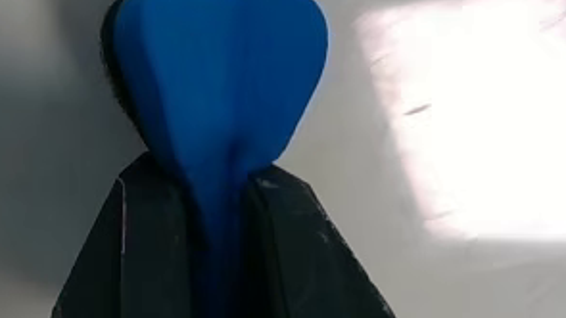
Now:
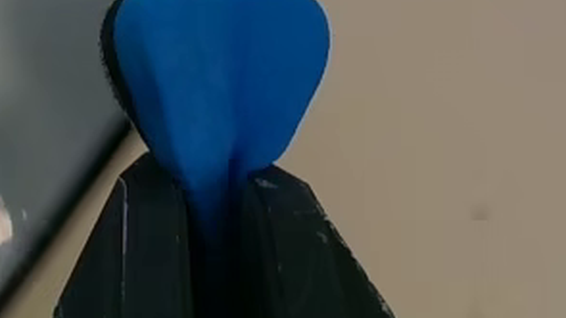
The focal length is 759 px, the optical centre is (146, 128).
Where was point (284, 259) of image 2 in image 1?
on the gripper
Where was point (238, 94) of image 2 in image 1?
moved
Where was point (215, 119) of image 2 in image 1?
moved
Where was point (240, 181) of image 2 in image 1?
on the gripper
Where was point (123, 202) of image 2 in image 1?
on the gripper
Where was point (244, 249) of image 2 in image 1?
on the gripper
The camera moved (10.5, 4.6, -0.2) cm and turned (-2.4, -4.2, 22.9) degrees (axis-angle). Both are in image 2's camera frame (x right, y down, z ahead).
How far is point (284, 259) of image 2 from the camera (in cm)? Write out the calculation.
In image 1: it moves with the camera, so can't triangulate
Estimated depth ≈ 9.3 cm
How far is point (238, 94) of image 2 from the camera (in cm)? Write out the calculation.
In image 1: it moved, so can't triangulate
Estimated depth ≈ 11.1 cm
